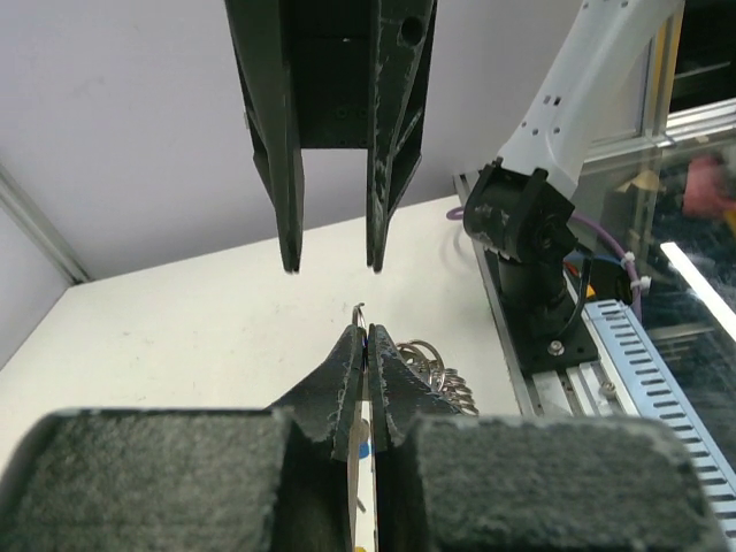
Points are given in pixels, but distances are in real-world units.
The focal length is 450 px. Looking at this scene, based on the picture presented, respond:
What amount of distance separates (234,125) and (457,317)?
17.37 inches

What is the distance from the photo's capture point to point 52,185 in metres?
0.74

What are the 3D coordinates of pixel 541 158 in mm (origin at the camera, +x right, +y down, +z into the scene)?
(145, -103, 377)

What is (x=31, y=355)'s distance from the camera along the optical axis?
0.66 meters

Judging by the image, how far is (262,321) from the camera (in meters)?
0.57

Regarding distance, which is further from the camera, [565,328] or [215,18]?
[215,18]

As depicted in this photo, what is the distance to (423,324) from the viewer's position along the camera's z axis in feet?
1.62

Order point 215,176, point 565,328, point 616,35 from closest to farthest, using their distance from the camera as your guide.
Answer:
point 616,35
point 565,328
point 215,176

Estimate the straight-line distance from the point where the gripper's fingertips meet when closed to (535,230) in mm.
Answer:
274

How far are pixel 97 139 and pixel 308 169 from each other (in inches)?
12.89

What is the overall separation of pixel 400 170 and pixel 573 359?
0.962 feet

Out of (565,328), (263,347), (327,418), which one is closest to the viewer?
(327,418)

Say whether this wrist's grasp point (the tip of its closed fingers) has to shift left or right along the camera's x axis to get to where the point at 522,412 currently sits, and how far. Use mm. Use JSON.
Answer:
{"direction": "right", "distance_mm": 132}

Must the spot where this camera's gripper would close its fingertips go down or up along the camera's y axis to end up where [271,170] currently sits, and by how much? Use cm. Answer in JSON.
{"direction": "up", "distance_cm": 5.6}

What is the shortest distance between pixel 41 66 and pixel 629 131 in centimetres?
85.1

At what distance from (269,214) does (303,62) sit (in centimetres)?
59.8

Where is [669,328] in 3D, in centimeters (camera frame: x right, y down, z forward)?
(27.5, 4.4, 40.7)

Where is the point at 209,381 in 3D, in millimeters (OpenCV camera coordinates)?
(-182, 116, 516)

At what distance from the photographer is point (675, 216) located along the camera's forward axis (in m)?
0.52

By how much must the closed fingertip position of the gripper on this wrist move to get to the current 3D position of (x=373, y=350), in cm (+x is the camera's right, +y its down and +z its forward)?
(0.1, 0.0, -3.2)

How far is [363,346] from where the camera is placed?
12.3cm

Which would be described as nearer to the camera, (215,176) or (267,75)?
(267,75)

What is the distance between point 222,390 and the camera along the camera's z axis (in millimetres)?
501

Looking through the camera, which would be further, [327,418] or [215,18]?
[215,18]

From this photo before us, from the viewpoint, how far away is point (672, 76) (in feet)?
2.00

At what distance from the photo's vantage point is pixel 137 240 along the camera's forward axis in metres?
0.81
